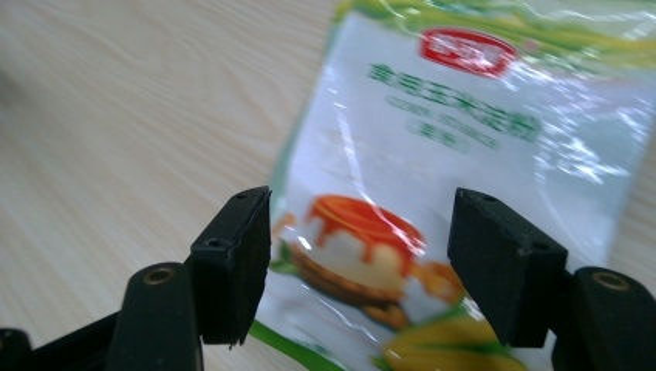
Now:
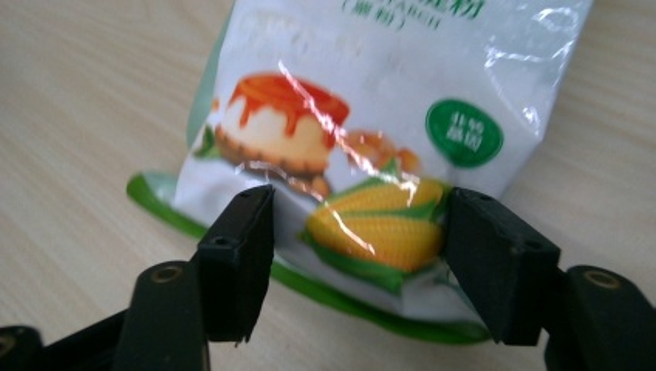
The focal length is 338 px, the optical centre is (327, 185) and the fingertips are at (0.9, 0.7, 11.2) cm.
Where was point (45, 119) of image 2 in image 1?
[105, 187]
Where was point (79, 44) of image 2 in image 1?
[142, 117]
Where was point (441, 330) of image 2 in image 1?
out of view
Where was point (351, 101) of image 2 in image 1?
[422, 226]
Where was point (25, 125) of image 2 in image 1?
[86, 192]
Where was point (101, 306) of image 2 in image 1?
out of view
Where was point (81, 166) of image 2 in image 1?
[137, 238]
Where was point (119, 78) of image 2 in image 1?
[178, 153]
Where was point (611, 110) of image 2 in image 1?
out of view
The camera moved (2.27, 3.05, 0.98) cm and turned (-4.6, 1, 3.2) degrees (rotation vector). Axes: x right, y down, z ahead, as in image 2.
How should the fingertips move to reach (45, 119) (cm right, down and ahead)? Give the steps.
Match in image 1: (105, 187)
Lens distortion: small
Without the rotation = (105, 187) rotated by (4.6, -1, -3.2) degrees = (96, 172)
Disparity in y = 172 - 119 = 53 px
Pixels from centre = 172 - 185 = -13 px
Depth = (focal length * move down - pixels from centre * move ahead) / disparity = (338 * 3.05 - (-13) * 0.98) / 53 = (1030.9 - (-12.74)) / 53 = 1043.64 / 53 = 19.7 cm
Right of the camera: about -16.7 cm
Down from the camera: about -3.9 cm
From the fingertips = (right, down, depth) - fingertips = (-16.7, -3.9, 19.7) - (0.9, 0.7, 11.2) = (-17.6, -4.6, 8.5) cm
Would the fingertips close on that exact spot? no
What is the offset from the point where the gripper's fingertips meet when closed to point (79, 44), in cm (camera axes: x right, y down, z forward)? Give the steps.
Match in image 1: (142, 117)
Lens distortion: small
Without the rotation = (142, 117) rotated by (4.6, -1, -3.2) degrees = (126, 98)
Disparity in y = 98 - 44 = 54 px
Pixels from centre = 98 - 185 = -87 px
Depth = (focal length * move down - pixels from centre * move ahead) / disparity = (338 * 3.05 - (-87) * 0.98) / 54 = (1030.9 - (-85.26)) / 54 = 1116.16 / 54 = 20.7 cm
Right of the camera: about -15.4 cm
Down from the camera: about -8.8 cm
From the fingertips = (right, down, depth) - fingertips = (-15.4, -8.8, 20.7) - (0.9, 0.7, 11.2) = (-16.3, -9.5, 9.5) cm
Would the fingertips close on that exact spot? no
